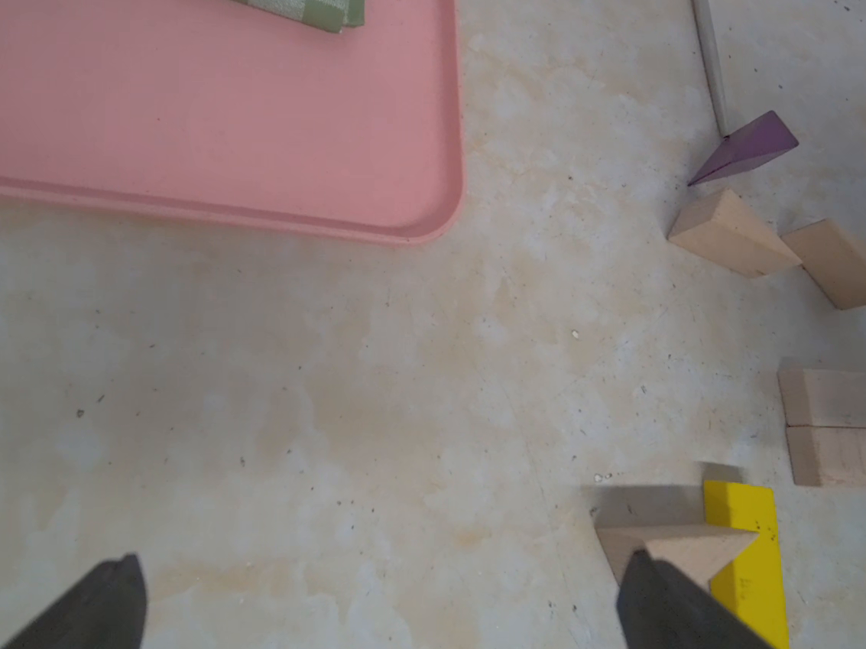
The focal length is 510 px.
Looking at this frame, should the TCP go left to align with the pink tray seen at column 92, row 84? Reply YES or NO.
YES

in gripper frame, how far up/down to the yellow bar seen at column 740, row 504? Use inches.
down 4.4

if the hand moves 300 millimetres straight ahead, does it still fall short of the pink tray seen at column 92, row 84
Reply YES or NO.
NO

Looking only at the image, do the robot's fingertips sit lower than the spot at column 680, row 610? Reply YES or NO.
NO

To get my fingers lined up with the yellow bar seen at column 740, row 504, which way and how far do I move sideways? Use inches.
right 7.1

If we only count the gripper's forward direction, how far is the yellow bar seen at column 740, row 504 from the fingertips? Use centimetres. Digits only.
10.7

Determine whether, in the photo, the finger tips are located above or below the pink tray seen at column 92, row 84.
below

